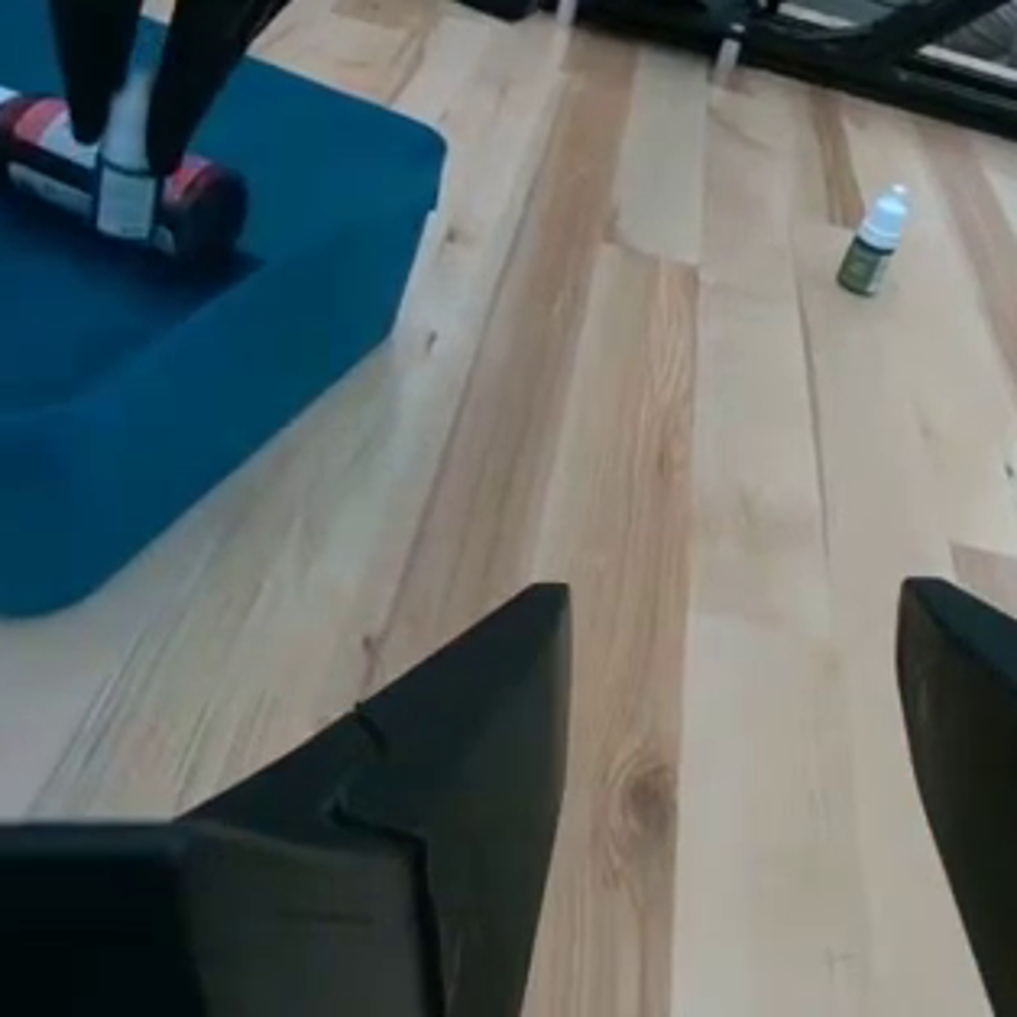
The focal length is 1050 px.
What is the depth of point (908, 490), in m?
0.36
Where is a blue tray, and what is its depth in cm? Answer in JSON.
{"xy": [105, 409], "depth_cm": 21.2}
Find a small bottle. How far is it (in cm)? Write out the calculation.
Pixel: (869, 260)
Endpoints: (853, 293), (899, 185)
Span in pixels = √((899 − 853)² + (293 − 185)²) = 117 px
Real span ≈ 5.0 cm
Depth = focal length × real span / span in pixels = 1050 × 5.0 / 117 = 44.9 cm
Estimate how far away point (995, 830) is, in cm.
8.2
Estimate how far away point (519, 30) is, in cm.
63.3
